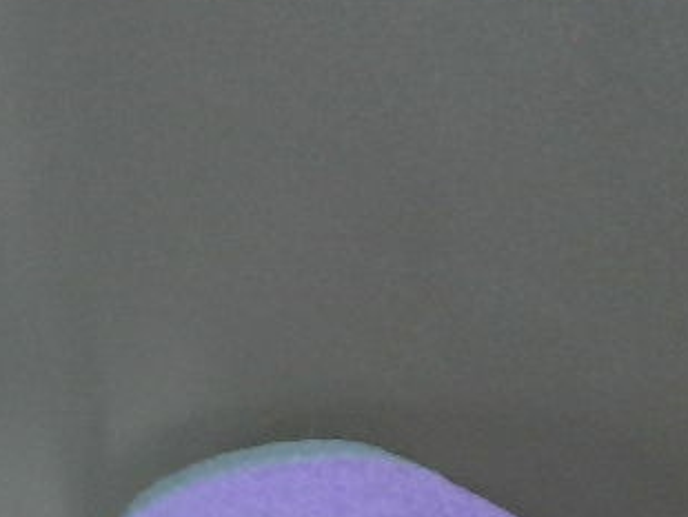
Query: In this image, is point (675, 365) over 0.24 m away from the camera?
[1] No [2] Yes
Result: 1
Query: Depth of point (671, 85) from the viewer?
[1] 0.179 m [2] 0.292 m
Result: 1
Query: Is point (606, 491) nearer than 0.11 m to the camera or not?
[1] No [2] Yes
Result: 1
Query: Is point (305, 387) less than 0.26 m away from where the picture was taken?
[1] Yes [2] No
Result: 1
Query: Depth estimate for point (405, 178), please.
[1] 0.130 m [2] 0.186 m
Result: 2
Query: What's the straight distance from point (451, 322) over to point (405, 178)?
[1] 0.028 m [2] 0.015 m [3] 0.004 m [4] 0.008 m
Result: 1
Query: What depth would a depth sensor at the camera report for point (451, 322)?
[1] 0.118 m [2] 0.188 m
Result: 2
Query: Where along the depth axis is point (209, 174), counting from the camera?
[1] 0.190 m [2] 0.294 m
Result: 1
